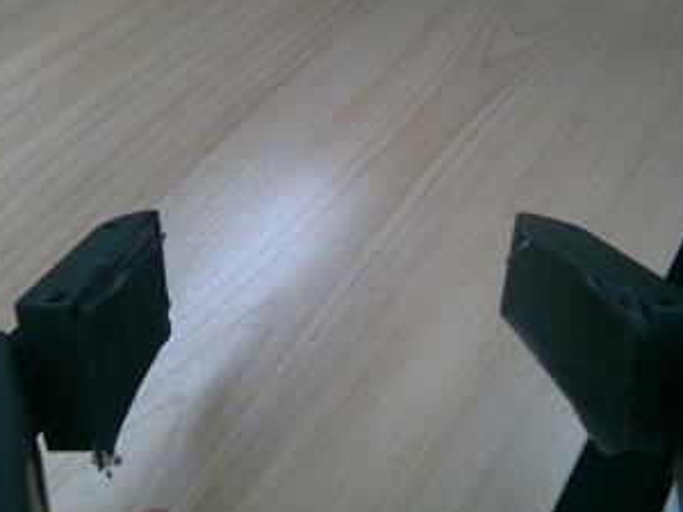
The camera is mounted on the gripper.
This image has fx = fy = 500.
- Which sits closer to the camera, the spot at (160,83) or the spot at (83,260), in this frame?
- The spot at (83,260)
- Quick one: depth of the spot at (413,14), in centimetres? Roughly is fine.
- 22 cm
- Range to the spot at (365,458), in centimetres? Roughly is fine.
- 14 cm
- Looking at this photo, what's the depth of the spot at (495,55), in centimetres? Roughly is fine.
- 22 cm
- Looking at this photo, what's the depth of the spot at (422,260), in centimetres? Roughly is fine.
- 17 cm
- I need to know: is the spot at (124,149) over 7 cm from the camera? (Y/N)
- Y
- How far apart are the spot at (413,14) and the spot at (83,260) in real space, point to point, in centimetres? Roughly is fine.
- 19 cm
